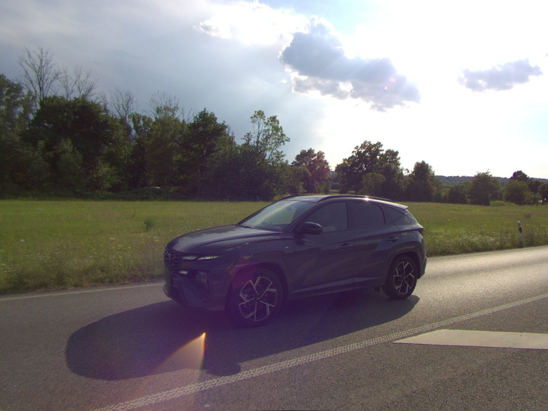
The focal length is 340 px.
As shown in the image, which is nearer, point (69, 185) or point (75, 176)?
point (69, 185)

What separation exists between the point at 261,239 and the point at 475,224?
16.5 m

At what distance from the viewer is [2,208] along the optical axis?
842 inches

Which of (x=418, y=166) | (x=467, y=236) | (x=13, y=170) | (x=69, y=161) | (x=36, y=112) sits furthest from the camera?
(x=418, y=166)

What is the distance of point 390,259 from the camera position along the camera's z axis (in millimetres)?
5225

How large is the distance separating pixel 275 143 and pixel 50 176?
30118mm

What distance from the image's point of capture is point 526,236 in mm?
14853

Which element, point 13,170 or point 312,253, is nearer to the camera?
point 312,253

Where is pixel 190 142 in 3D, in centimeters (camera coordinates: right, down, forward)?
(-1218, -885, 5074)

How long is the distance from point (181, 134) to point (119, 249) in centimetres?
4575

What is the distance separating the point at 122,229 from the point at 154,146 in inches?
1544

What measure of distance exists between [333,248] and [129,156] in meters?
66.4

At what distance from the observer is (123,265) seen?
704 centimetres

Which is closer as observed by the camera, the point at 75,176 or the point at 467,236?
the point at 467,236

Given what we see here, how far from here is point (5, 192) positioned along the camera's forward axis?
34.3m

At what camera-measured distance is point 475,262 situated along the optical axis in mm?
8615

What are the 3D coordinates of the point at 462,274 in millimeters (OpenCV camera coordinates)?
(4197, 1473, 7212)

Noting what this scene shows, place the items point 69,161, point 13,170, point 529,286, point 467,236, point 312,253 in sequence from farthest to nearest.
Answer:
1. point 69,161
2. point 13,170
3. point 467,236
4. point 529,286
5. point 312,253

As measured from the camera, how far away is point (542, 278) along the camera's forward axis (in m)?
6.78

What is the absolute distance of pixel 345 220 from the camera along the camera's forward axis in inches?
197

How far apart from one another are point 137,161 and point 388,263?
198 ft

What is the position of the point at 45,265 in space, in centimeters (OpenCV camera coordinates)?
(-404, 103, 626)

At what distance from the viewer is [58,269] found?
642 centimetres
